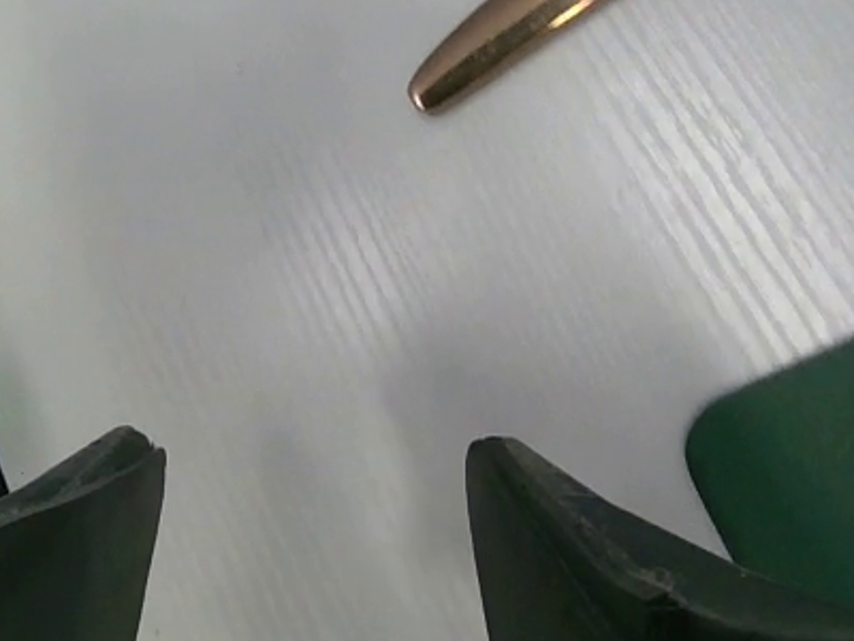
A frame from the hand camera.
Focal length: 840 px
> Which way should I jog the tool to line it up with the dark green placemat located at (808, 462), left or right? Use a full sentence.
With the gripper as reference, the dark green placemat sits to the right.
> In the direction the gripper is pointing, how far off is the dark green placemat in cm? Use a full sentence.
Counting only the direction the gripper points, the dark green placemat is ahead of the jaw tips by 1.7 cm.
